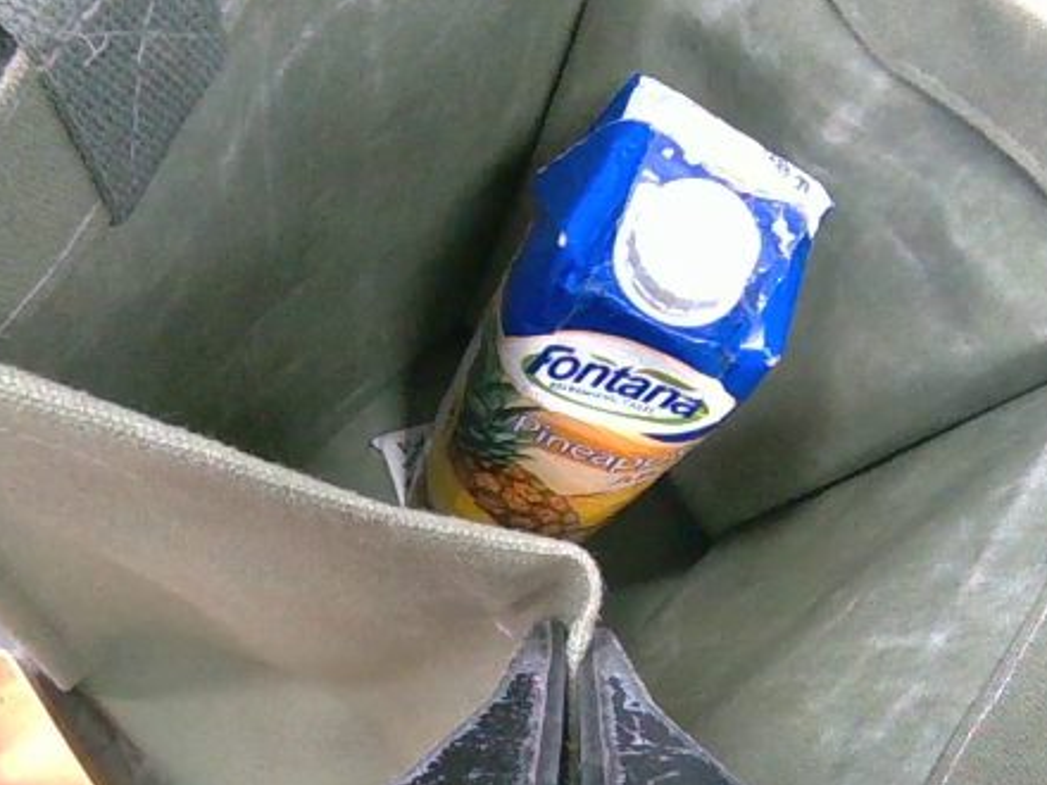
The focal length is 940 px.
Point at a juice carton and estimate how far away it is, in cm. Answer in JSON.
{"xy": [627, 312], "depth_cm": 21.8}
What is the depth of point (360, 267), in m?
0.302
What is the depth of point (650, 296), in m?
0.218
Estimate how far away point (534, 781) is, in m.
0.090
